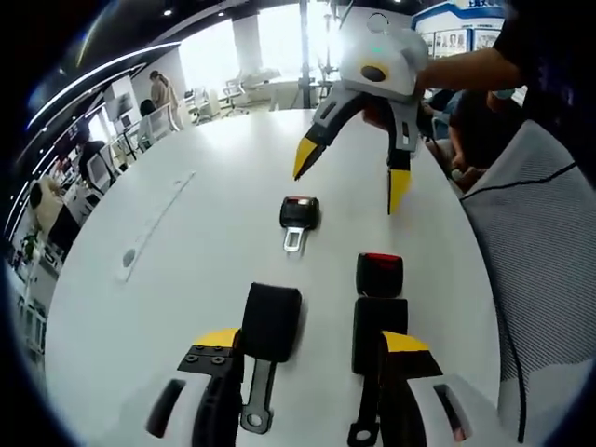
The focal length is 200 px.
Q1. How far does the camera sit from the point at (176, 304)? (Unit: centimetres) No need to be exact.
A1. About 20 centimetres.

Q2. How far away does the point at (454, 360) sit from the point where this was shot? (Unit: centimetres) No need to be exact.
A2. I'd say 14 centimetres.

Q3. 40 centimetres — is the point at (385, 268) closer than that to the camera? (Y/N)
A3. Y

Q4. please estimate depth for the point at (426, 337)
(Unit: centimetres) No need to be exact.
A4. Roughly 16 centimetres from the viewpoint.

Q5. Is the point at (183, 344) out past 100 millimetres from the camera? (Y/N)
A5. Y

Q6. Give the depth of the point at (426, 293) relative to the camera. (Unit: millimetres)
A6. 189 millimetres.

